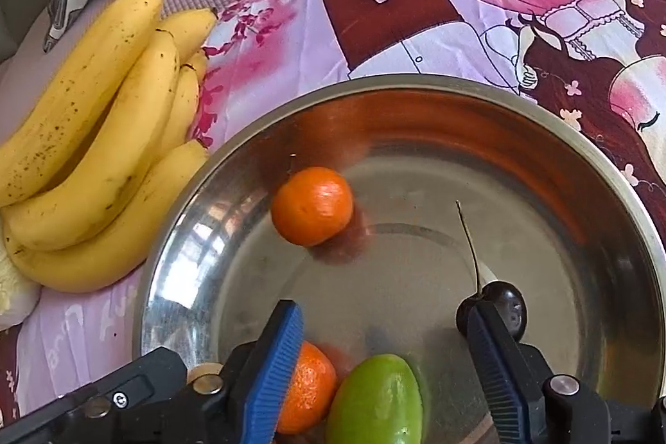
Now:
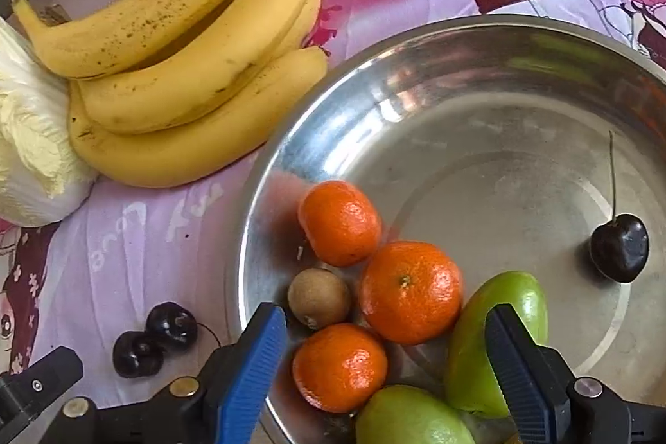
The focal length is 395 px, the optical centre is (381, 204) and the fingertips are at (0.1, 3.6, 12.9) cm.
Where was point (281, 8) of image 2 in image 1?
[146, 118]
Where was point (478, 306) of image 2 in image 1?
[347, 394]
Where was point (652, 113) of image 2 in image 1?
[530, 156]
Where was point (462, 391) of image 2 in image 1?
out of view
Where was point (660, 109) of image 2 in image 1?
[538, 151]
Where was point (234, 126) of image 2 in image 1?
[132, 233]
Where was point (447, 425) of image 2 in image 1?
out of view
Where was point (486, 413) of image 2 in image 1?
out of view
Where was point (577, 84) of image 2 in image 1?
[446, 138]
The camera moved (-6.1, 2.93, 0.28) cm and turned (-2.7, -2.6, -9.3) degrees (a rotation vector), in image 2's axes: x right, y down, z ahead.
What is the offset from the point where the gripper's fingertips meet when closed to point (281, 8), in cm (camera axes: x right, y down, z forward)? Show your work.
In image 1: (146, 118)
Lens distortion: too large to triangulate
Depth: about 19.7 cm
Right of the camera: about -5.6 cm
Down from the camera: about -11.0 cm
From the fingertips = (right, down, depth) - fingertips = (-5.6, -11.0, 19.7) - (0.1, 3.6, 12.9) = (-5.7, -14.6, 6.8) cm
Is that point where the fingertips would close? no
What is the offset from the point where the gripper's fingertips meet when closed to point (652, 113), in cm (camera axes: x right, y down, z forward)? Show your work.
In image 1: (530, 156)
Lens distortion: too large to triangulate
Depth: about 16.7 cm
Right of the camera: about 14.2 cm
Down from the camera: about -4.7 cm
From the fingertips = (right, down, depth) - fingertips = (14.2, -4.7, 16.7) - (0.1, 3.6, 12.9) = (14.1, -8.3, 3.8) cm
Is that point where the fingertips would close? no
